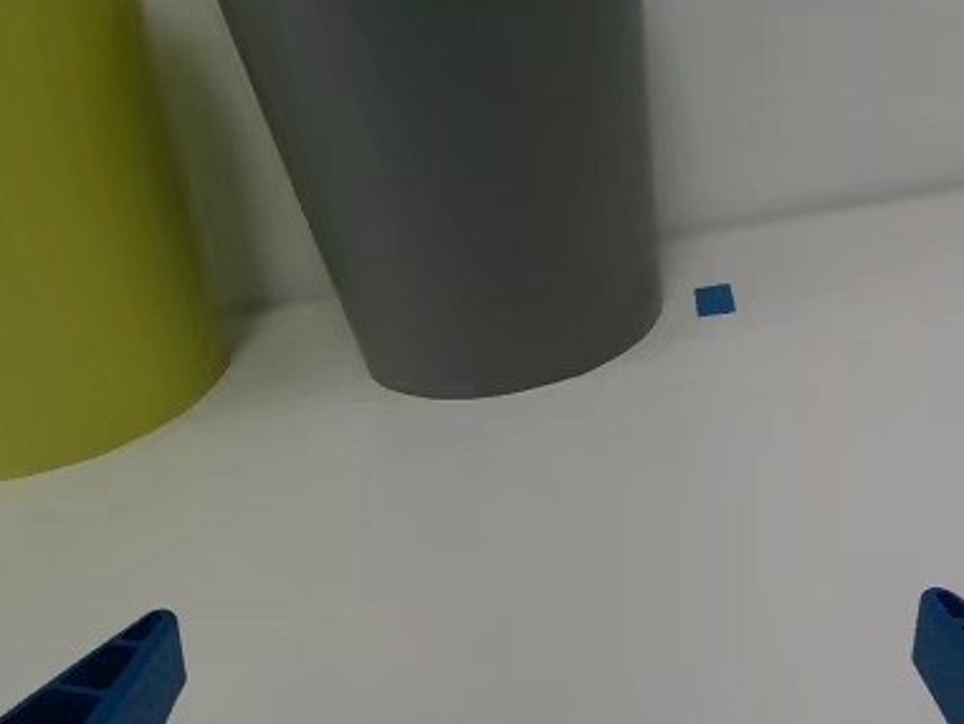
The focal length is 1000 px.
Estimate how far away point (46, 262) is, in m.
0.442
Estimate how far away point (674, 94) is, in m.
0.575
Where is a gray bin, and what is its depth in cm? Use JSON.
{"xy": [459, 89], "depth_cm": 39.2}
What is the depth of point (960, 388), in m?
0.387
